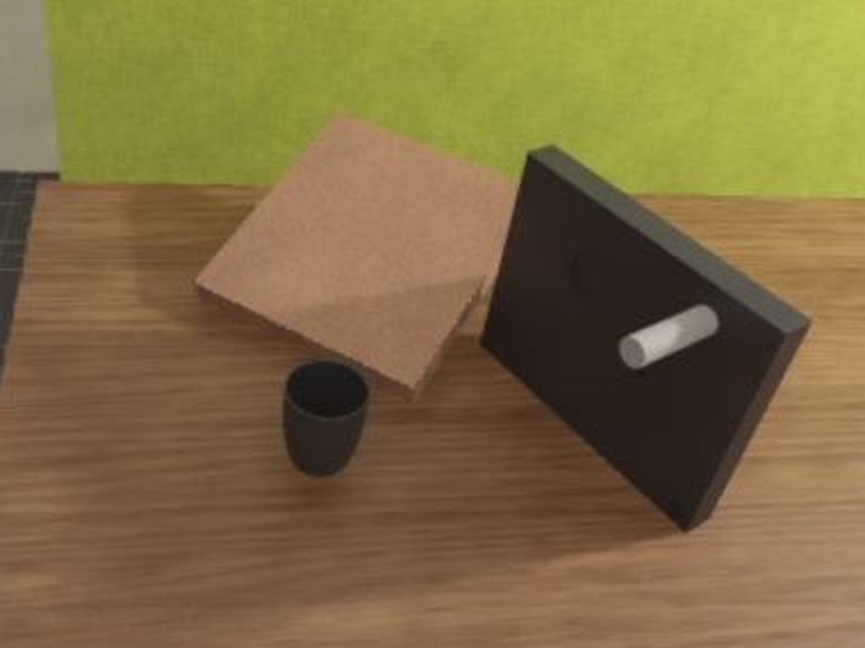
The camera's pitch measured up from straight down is 52 deg.
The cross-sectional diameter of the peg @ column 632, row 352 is 0.016 m.
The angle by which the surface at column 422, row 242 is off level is 20 deg.
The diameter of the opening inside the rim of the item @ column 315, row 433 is 0.046 m.
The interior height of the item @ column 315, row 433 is 0.047 m.
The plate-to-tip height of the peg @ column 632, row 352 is 0.056 m.
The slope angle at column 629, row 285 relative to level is 90 deg.
